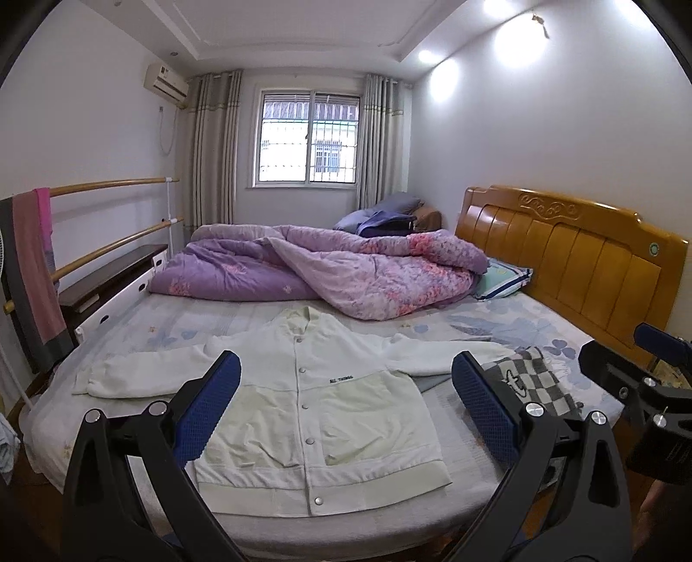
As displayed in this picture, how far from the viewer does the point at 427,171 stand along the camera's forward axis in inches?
112.27

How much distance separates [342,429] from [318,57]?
11.344 ft

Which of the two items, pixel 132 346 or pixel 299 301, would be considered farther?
pixel 299 301

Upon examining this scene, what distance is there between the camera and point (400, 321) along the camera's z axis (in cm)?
101.2

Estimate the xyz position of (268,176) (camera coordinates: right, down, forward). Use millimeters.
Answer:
(-1015, -1372, 3288)

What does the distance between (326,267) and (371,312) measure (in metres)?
0.274

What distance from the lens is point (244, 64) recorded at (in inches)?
90.87

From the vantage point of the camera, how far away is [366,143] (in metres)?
3.131

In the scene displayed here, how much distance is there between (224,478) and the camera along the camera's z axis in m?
0.329

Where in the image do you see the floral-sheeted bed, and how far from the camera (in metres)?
(497,320), 1.021 metres

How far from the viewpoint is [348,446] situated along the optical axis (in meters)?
0.441

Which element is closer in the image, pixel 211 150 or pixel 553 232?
pixel 553 232

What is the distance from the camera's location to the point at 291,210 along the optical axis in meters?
3.334

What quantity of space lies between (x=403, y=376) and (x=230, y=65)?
11.920ft

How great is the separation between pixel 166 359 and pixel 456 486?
0.793 m

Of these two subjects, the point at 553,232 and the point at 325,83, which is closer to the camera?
the point at 553,232

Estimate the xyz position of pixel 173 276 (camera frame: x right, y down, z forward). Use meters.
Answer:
(-0.770, -0.012, 1.025)

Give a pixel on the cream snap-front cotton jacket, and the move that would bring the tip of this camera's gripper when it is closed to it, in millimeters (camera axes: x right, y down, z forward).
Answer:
(311,410), offset (-74, 260, 412)

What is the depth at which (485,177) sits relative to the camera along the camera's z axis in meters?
1.833
